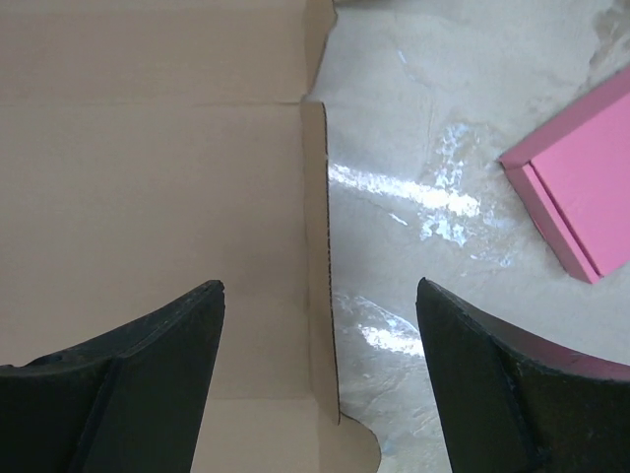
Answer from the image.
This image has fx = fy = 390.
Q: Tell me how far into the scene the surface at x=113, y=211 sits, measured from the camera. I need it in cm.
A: That's 23.5 cm.
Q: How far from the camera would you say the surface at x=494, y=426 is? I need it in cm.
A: It's about 8.2 cm away.
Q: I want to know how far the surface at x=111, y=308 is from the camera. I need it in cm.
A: Around 23.9 cm.
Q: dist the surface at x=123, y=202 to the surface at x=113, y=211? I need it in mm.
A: 8 mm or so.
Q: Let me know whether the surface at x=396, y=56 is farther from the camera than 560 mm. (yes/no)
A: no
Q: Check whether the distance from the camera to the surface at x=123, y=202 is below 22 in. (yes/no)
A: yes
